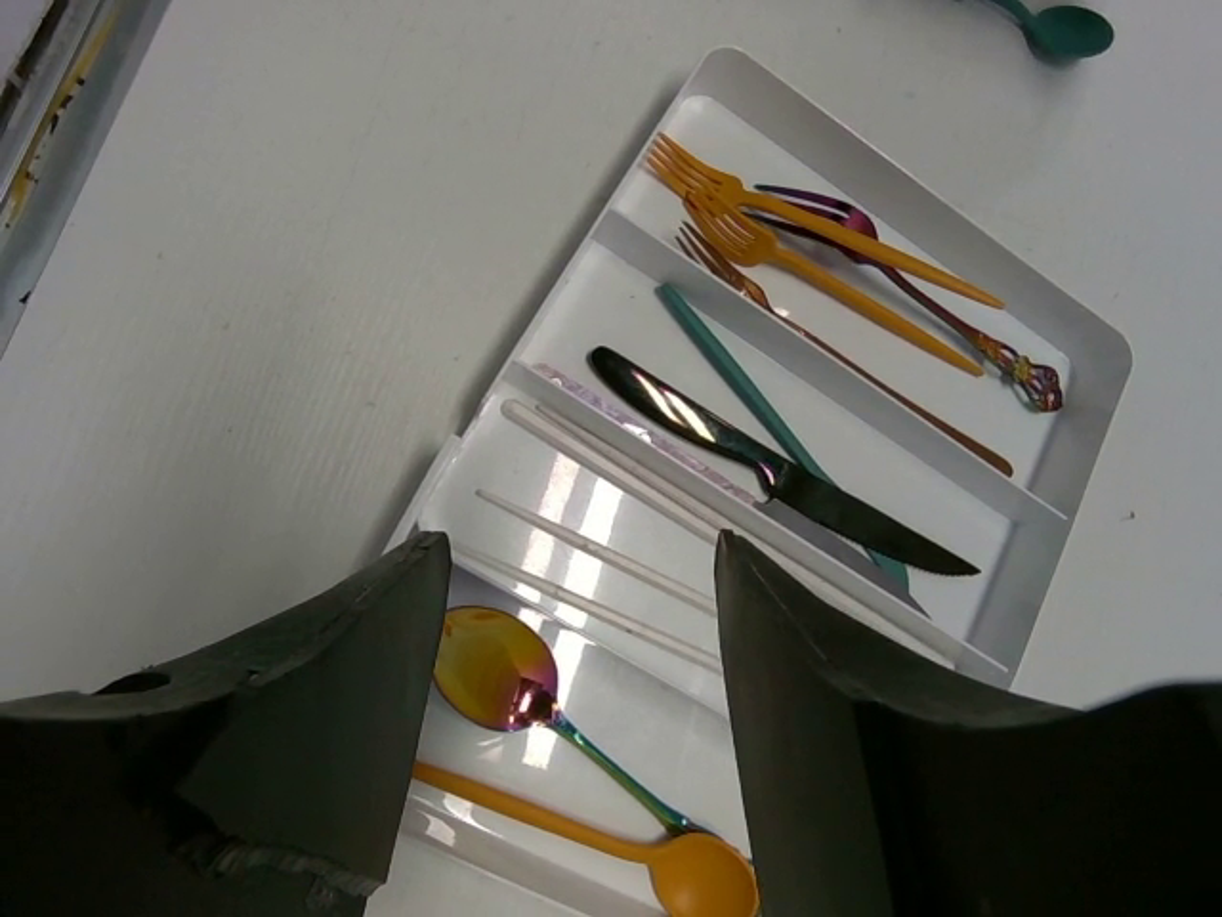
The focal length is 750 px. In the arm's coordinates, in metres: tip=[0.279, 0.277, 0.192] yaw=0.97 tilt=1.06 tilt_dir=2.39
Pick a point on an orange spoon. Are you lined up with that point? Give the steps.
Orange spoon: pixel (701, 877)
Going straight down, the gripper lands at: (483, 569)
Error right in the image ≈ 0.094 m
Error up in the image ≈ -0.127 m
Image right, in the arm's axes = (cos(yaw), sin(yaw)) = (cos(0.97), sin(0.97)) = (0.565, 0.825)
Image up, in the arm's axes = (-sin(yaw), cos(yaw)) = (-0.825, 0.565)
Move = error right · image right + error up · image up = 0.094 · (0.565, 0.825) + (-0.127) · (-0.825, 0.565) = (0.158, 0.006) m
Target = tip + move = (0.279, 0.277) + (0.158, 0.006) = (0.437, 0.283) m
Distance to move = √(0.158² + 0.006²) = 0.158 m
Lined up (within 0.02 m)? 0.158 ≥ 0.02, so no
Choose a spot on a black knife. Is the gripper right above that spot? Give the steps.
Black knife: pixel (821, 501)
Going straight down, the gripper lands at: (483, 569)
Error right in the image ≈ 0.156 m
Error up in the image ≈ 0.034 m
Image right, in the arm's axes = (cos(yaw), sin(yaw)) = (cos(0.97), sin(0.97)) = (0.565, 0.825)
Image up, in the arm's axes = (-sin(yaw), cos(yaw)) = (-0.825, 0.565)
Move = error right · image right + error up · image up = 0.156 · (0.565, 0.825) + 0.034 · (-0.825, 0.565) = (0.060, 0.148) m
Target = tip + move = (0.279, 0.277) + (0.060, 0.148) = (0.339, 0.425) m
Distance to move = √(0.060² + 0.148²) = 0.160 m
Lined up (within 0.02 m)? 0.160 ≥ 0.02, so no
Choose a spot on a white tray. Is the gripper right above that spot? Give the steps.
White tray: pixel (736, 115)
Going straight down, the gripper lands at: (483, 569)
Error right in the image ≈ 0.117 m
Error up in the image ≈ 0.228 m
Image right, in the arm's axes = (cos(yaw), sin(yaw)) = (cos(0.97), sin(0.97)) = (0.565, 0.825)
Image up, in the arm's axes = (-sin(yaw), cos(yaw)) = (-0.825, 0.565)
Move = error right · image right + error up · image up = 0.117 · (0.565, 0.825) + 0.228 · (-0.825, 0.565) = (-0.122, 0.225) m
Target = tip + move = (0.279, 0.277) + (-0.122, 0.225) = (0.157, 0.502) m
Distance to move = √((-0.122)² + 0.225²) = 0.256 m
Lined up (within 0.02 m)? 0.256 ≥ 0.02, so no
